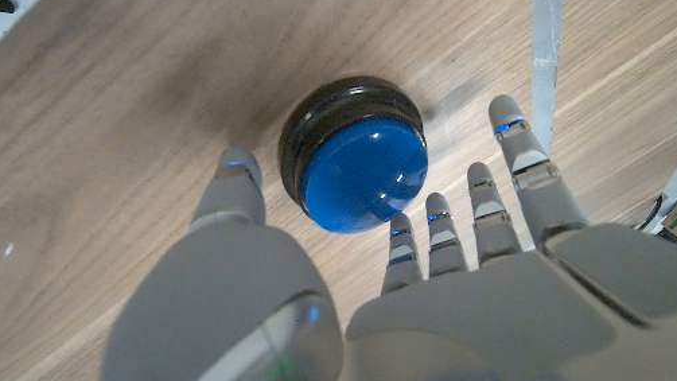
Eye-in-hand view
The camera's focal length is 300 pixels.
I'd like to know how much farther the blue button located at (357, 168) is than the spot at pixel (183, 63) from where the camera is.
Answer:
Around 22 millimetres
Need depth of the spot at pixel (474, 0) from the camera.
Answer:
Around 147 millimetres
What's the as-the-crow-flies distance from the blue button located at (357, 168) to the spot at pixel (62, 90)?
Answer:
Around 120 millimetres
